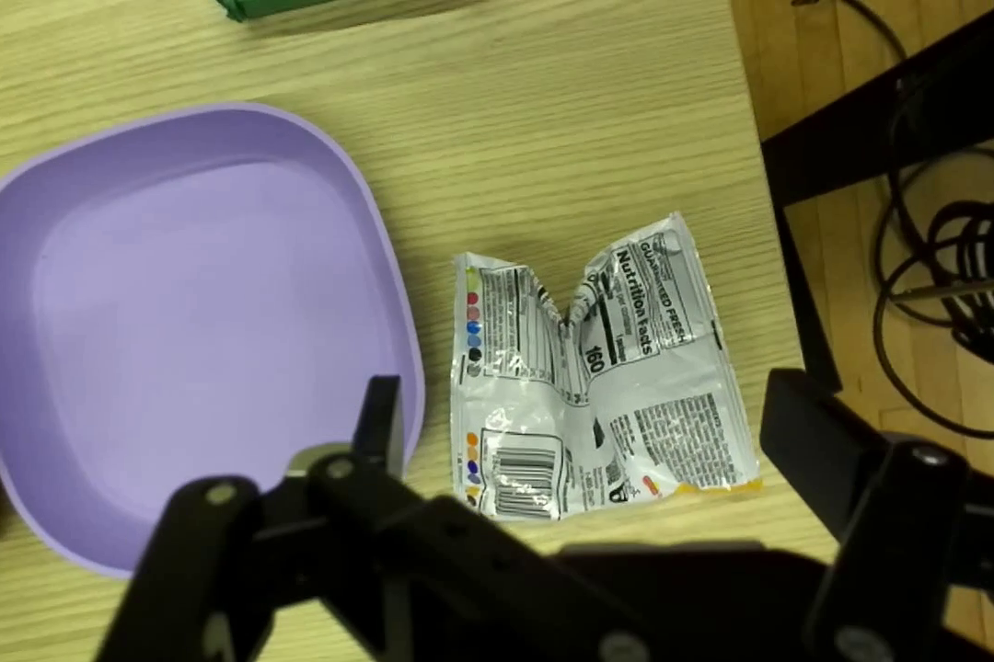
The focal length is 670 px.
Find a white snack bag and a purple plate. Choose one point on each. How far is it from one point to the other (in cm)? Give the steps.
White snack bag: at (600, 412), depth ≈ 27.1 cm
Purple plate: at (182, 309), depth ≈ 30.3 cm
Difference across the image ≈ 18.6 cm
Depth difference = 30.3 - 27.1 = 3.2 cm
Total distance = sqrt(difference across the image^2 + depth difference^2) = sqrt(18.6^2 + 3.2^2) = 18.9 cm
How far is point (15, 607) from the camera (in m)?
0.313
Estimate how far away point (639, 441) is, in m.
0.278
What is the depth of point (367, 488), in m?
0.107
